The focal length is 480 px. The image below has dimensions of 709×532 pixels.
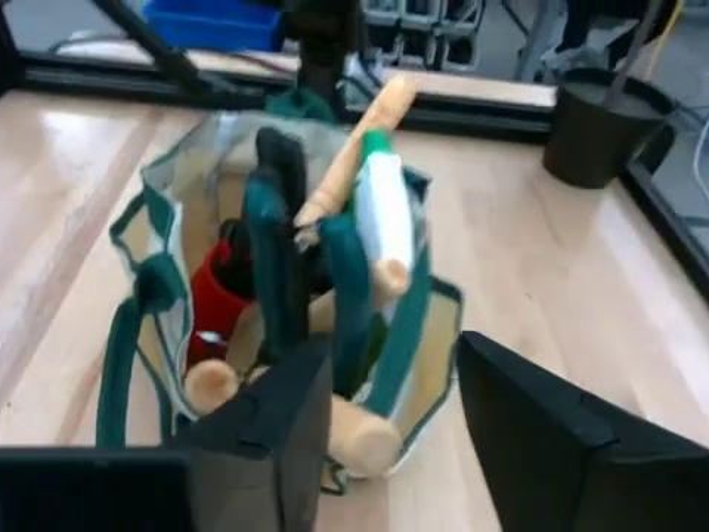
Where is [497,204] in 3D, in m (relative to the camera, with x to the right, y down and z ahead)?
(0.150, -0.064, 0.501)

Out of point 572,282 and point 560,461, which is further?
point 572,282

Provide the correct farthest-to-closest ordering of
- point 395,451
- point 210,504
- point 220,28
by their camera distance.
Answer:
point 220,28 > point 395,451 > point 210,504

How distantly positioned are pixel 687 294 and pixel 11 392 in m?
0.542

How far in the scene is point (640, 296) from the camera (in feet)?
1.399

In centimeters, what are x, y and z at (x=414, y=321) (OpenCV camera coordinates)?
(2.4, 2.2, 18.9)

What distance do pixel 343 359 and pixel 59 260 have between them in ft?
1.014

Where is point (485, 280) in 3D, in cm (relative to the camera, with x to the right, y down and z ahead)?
(11.4, 1.2, 41.7)

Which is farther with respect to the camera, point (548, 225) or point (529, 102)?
point (529, 102)

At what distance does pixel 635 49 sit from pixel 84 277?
21.59 inches

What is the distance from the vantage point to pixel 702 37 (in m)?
3.830

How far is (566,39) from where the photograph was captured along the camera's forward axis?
2.774m

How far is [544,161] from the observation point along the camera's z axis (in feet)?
1.852

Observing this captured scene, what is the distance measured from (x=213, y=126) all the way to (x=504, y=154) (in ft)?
1.340

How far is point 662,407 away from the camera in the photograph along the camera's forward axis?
0.343m

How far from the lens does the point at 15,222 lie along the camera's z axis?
0.398 meters

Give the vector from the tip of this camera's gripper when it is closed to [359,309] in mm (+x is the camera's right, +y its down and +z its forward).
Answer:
(-7, -4, 59)

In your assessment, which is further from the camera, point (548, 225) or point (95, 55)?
point (95, 55)

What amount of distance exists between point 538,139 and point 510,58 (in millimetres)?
2781

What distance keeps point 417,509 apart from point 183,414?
152 millimetres

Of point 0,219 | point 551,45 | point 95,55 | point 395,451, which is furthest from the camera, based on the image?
point 551,45

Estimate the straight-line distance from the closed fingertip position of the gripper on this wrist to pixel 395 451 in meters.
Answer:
0.042

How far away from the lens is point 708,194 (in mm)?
2260

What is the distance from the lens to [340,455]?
0.449 ft

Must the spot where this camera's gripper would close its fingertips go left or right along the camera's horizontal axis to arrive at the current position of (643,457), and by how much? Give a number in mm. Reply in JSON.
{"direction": "right", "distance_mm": 23}

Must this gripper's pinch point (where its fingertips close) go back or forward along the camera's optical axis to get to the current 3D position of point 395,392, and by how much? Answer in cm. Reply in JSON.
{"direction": "forward", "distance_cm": 6.5}

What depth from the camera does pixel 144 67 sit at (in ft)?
1.853
